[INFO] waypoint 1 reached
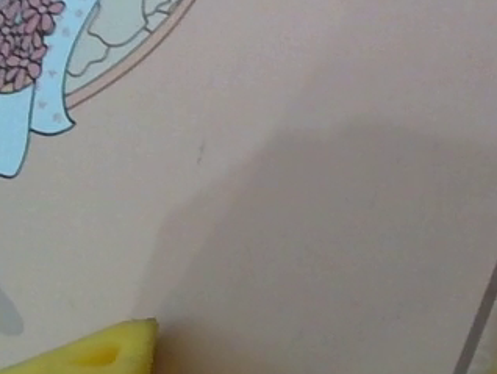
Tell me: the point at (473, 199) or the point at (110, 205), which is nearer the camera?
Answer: The point at (473, 199).
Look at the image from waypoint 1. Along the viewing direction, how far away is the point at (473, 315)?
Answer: 7.6 centimetres.
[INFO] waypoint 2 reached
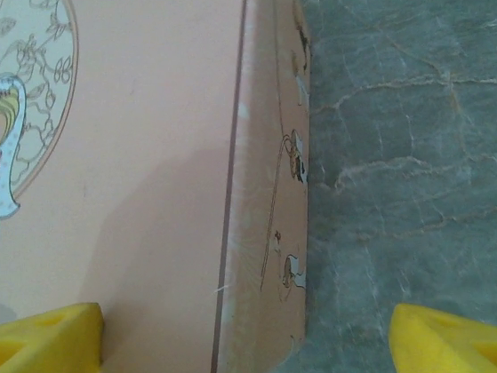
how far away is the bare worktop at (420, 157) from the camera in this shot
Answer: 15.5 centimetres.
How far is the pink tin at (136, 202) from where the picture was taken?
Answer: 10.0 centimetres.
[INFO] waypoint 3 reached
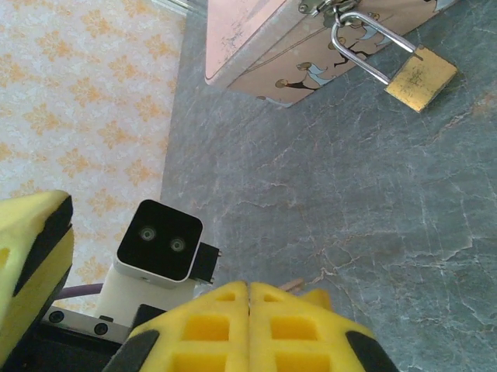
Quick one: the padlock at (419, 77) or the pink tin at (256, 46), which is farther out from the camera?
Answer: The pink tin.
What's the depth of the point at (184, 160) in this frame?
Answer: 51.7 centimetres.
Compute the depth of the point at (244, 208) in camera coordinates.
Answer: 34.3 centimetres.
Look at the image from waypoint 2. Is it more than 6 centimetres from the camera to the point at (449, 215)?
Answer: Yes.
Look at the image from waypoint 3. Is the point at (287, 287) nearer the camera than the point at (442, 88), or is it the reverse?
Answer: The point at (442, 88).
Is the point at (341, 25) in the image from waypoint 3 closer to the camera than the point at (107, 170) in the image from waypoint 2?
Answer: No.
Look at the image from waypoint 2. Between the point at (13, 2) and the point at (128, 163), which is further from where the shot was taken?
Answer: The point at (13, 2).
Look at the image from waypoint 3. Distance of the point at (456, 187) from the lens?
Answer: 16.6 centimetres.
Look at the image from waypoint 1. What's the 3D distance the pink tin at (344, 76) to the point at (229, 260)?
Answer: 3.3 centimetres.
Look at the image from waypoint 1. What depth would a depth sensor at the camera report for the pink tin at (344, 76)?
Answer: 9.1 centimetres.
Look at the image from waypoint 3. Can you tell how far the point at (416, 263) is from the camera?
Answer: 17.8 centimetres.
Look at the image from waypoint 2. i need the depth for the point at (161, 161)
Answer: 10.0 centimetres.
